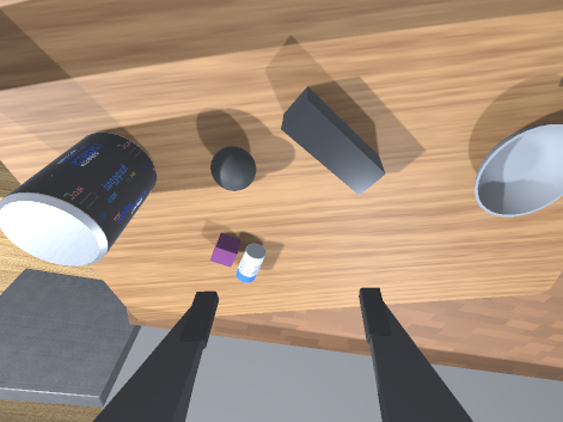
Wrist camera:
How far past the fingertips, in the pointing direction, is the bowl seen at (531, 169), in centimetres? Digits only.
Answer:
18.9
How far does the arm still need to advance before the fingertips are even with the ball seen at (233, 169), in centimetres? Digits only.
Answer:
15.7
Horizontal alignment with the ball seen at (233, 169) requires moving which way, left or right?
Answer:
left
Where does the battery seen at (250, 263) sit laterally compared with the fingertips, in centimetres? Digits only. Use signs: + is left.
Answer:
+6.4
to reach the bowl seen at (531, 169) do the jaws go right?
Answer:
Yep
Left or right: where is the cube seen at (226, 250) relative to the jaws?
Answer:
left
